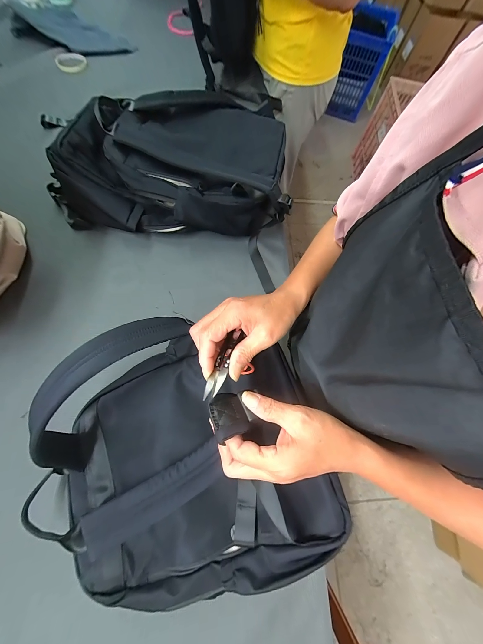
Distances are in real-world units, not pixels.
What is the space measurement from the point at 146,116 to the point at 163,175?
192 millimetres

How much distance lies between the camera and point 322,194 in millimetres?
1802

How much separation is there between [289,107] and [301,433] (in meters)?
0.956

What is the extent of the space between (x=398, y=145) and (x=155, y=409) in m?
0.403

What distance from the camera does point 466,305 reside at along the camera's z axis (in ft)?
0.352

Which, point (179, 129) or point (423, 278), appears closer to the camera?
point (423, 278)

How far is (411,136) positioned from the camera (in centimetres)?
17.0

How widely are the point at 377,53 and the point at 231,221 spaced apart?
7.439 feet

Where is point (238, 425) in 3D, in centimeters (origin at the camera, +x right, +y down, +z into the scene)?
(-0.3, 9.2, 19.5)

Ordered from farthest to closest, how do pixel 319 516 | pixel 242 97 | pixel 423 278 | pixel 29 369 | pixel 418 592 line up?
1. pixel 418 592
2. pixel 242 97
3. pixel 29 369
4. pixel 319 516
5. pixel 423 278

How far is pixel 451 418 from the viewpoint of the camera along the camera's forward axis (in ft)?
0.468

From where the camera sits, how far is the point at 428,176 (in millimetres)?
151

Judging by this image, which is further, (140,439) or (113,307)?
(113,307)

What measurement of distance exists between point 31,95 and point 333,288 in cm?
126.9

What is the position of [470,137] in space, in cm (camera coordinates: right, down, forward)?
(13.8, -11.2, 13.3)

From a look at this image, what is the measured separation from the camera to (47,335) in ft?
1.450

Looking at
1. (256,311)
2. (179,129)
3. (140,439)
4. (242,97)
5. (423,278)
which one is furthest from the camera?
(242,97)

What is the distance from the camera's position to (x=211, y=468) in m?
0.273

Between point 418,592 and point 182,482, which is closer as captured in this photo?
point 182,482

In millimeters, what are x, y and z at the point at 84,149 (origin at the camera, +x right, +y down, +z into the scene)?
(-327, -359, 460)

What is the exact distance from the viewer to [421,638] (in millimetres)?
974

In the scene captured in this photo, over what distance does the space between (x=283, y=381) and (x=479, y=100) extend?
0.290 metres

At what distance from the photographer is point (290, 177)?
1.031 m
